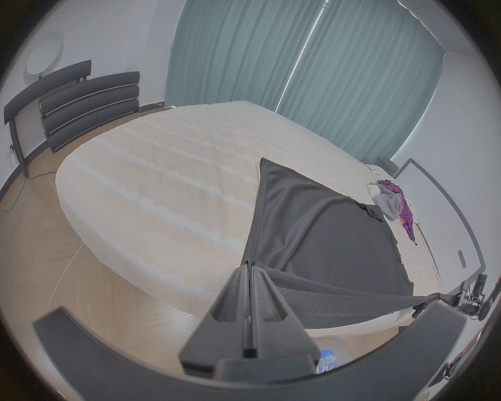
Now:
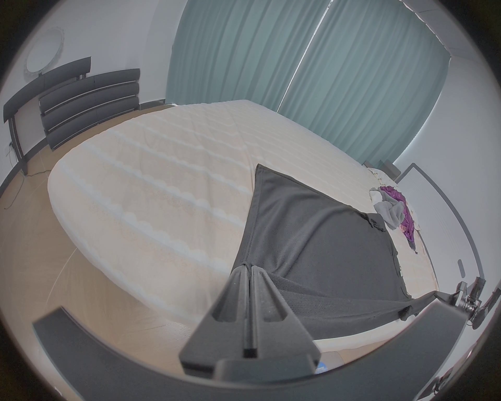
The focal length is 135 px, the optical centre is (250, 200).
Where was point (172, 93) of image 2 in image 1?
[171, 96]
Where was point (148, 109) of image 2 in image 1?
[149, 111]
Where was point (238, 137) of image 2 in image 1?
[241, 134]
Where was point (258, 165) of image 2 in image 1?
[262, 159]
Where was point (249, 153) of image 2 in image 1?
[253, 149]
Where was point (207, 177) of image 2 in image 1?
[216, 169]
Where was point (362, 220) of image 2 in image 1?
[361, 210]
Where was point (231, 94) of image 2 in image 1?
[230, 96]
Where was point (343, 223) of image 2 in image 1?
[343, 210]
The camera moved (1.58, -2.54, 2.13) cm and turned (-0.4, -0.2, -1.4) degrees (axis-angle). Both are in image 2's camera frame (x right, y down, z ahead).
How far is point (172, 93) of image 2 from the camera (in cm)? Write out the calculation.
Match in image 1: (171, 96)
Lens distortion: too large to triangulate
Depth by eye: about 148.1 cm
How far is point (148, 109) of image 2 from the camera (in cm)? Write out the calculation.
Match in image 1: (149, 111)
Lens distortion: too large to triangulate
Depth by eye: about 137.0 cm
